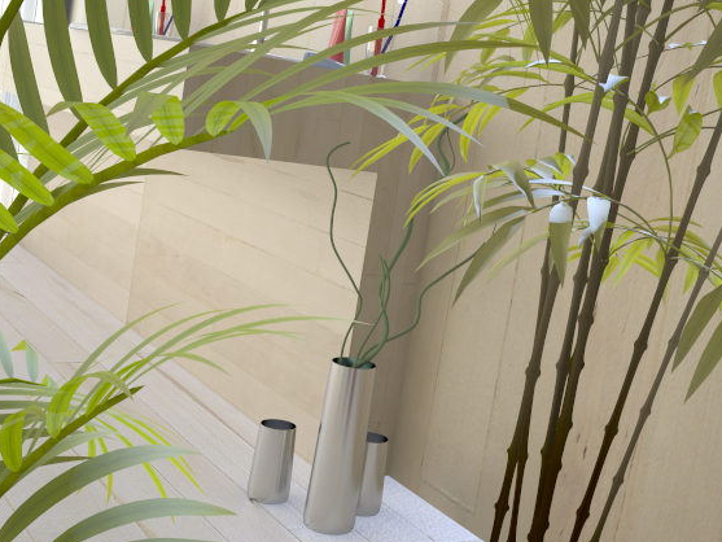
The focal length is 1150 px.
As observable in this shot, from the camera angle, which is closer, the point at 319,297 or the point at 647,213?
the point at 647,213

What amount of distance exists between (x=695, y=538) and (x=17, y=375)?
5.29ft

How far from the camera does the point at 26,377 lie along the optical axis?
2627 millimetres

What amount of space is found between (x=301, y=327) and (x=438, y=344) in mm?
331

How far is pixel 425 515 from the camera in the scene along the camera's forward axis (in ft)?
6.95

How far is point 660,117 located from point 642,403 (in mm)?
435

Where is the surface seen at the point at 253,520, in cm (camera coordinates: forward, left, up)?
(198, 18, -42)

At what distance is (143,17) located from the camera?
788mm

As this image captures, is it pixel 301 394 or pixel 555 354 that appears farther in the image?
pixel 301 394

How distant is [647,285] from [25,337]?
1794 mm

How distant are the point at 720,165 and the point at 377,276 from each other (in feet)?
2.58

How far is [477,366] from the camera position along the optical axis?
6.80ft

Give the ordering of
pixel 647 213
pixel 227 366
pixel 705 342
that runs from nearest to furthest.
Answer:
pixel 705 342
pixel 647 213
pixel 227 366

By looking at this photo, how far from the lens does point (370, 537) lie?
198 cm

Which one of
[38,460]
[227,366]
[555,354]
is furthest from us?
[227,366]

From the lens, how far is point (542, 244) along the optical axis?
1.93 m

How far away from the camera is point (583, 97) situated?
1.02 meters

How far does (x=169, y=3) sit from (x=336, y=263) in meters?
1.57

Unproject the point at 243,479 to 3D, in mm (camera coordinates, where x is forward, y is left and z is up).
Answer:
(2178, 217, -386)

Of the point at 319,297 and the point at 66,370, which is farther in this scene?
the point at 66,370

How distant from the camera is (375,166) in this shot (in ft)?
7.04

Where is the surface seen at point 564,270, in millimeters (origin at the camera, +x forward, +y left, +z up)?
(829, -149, 0)

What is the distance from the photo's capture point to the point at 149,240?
124 inches
